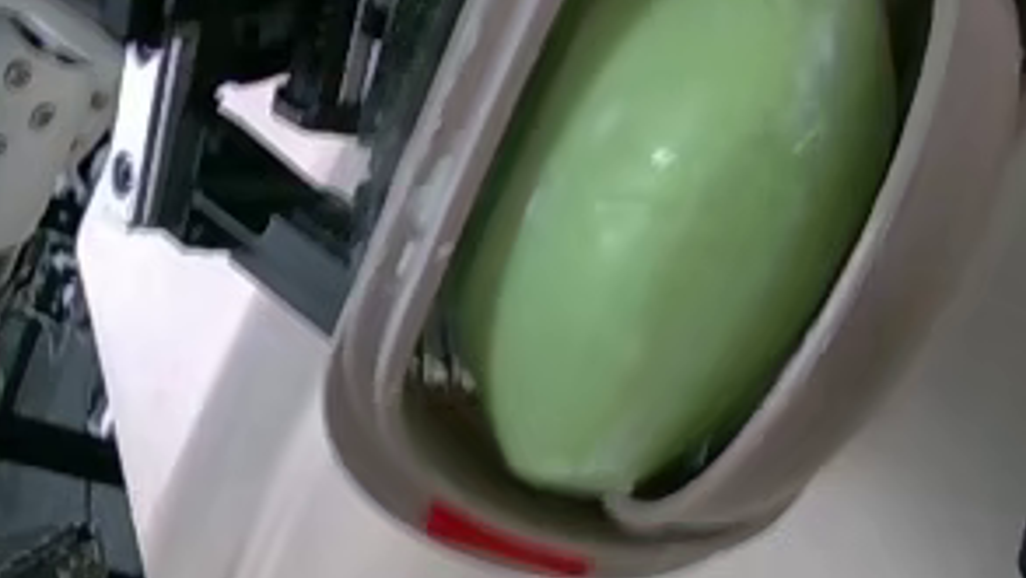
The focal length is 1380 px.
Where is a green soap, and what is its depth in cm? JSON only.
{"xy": [688, 169], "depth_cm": 9.8}
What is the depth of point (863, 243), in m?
0.10
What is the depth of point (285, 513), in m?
0.40
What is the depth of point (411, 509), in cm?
12.4
